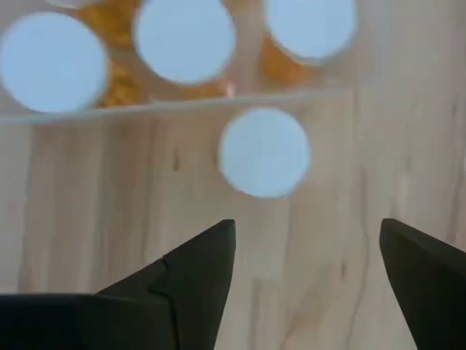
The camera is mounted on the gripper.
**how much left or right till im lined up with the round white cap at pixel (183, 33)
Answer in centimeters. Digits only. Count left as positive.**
5.4

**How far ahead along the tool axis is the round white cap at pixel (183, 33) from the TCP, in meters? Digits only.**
0.063

